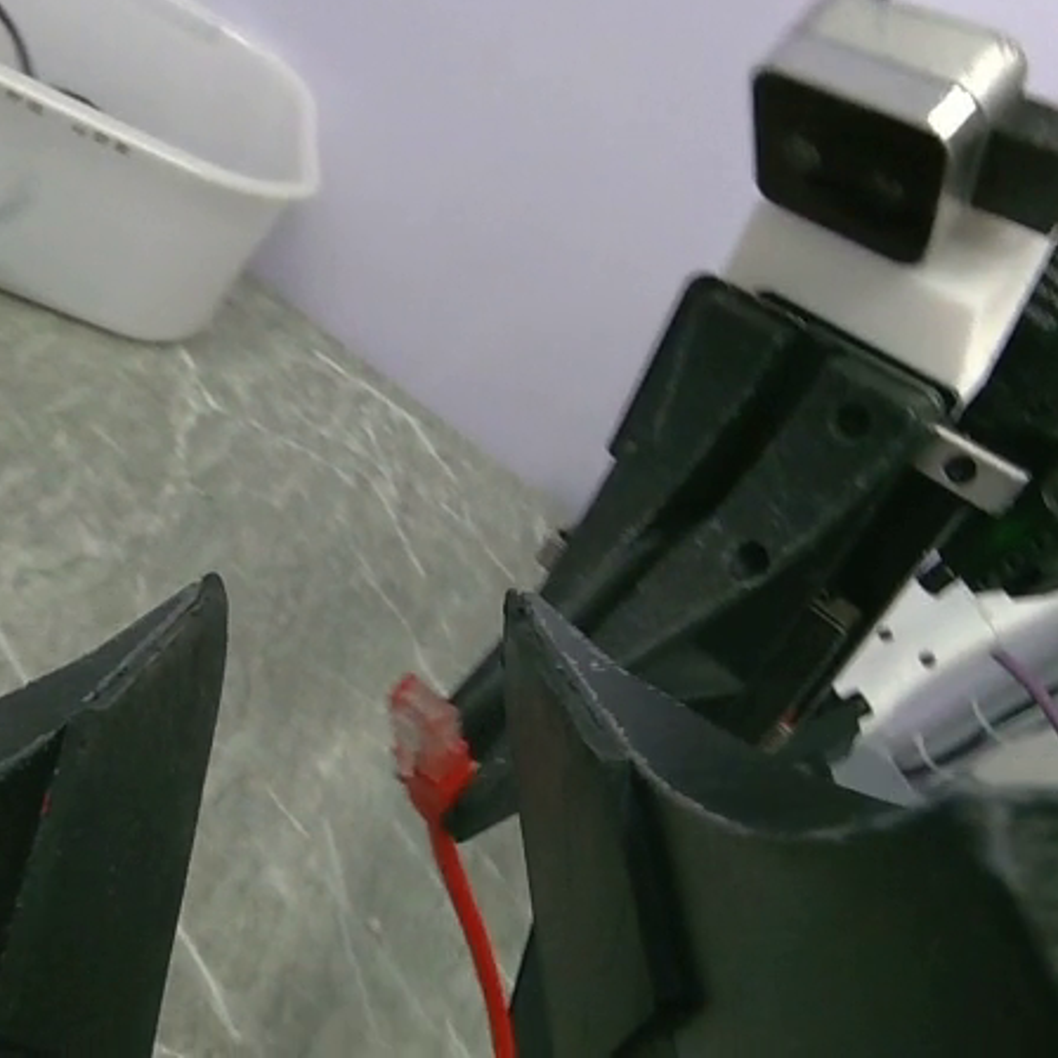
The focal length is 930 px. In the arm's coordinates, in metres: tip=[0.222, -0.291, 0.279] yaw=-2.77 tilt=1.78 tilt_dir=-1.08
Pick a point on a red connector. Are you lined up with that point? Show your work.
Red connector: at (435, 768)
Going straight down, the gripper lands: below the image
Gap right in the image ≈ 0.029 m
Gap up in the image ≈ -0.002 m
Image right, in the arm's axes = (cos(yaw), sin(yaw)) = (cos(-2.77), sin(-2.77)) = (-0.932, -0.363)
Image up, in the arm's axes = (-sin(yaw), cos(yaw)) = (0.363, -0.932)
Move = gap right × image right + gap up × image up = 0.029 × (-0.932, -0.363) + (-0.002) × (0.363, -0.932) = (-0.028, -0.009) m
Goal = tip + move = (0.222, -0.291) + (-0.028, -0.009) = (0.194, -0.300) m
Length of the move = √((-0.028)² + (-0.009)²) = 0.029 m
Lined up (within 0.02 m)? 0.029 ≥ 0.02, so no
